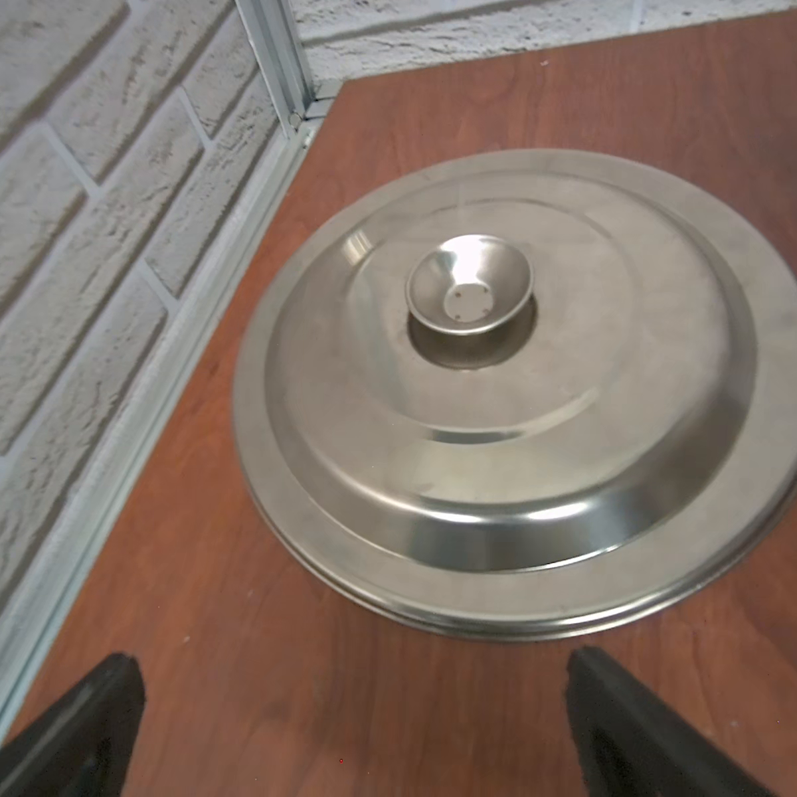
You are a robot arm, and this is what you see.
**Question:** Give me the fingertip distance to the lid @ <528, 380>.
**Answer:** 12.3 centimetres

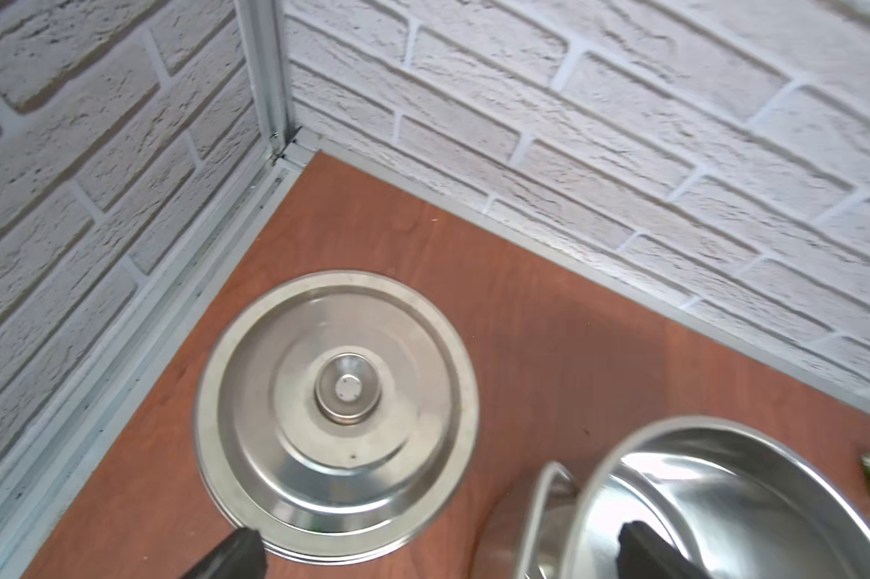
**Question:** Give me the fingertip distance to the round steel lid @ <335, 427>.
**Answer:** 26.6 centimetres

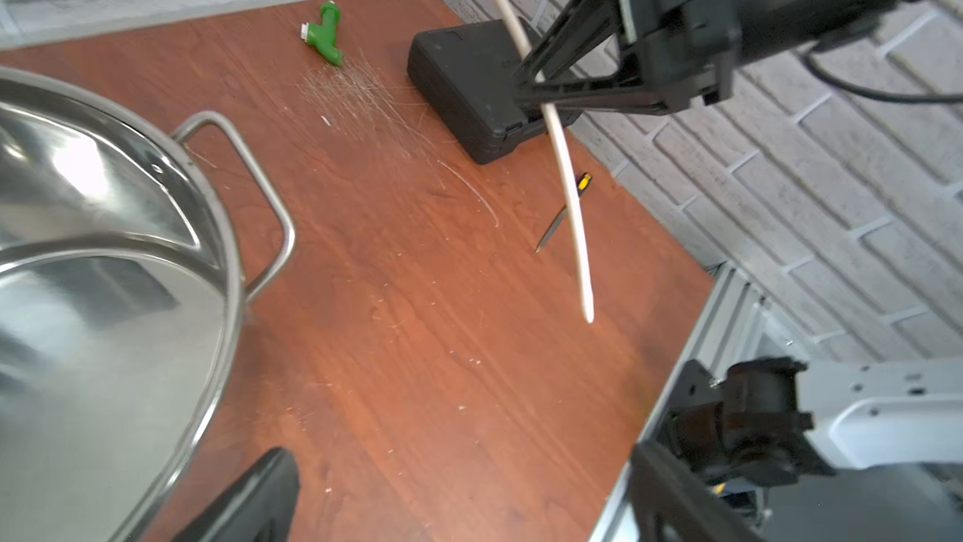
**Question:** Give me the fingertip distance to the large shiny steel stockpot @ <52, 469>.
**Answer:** 31.7 centimetres

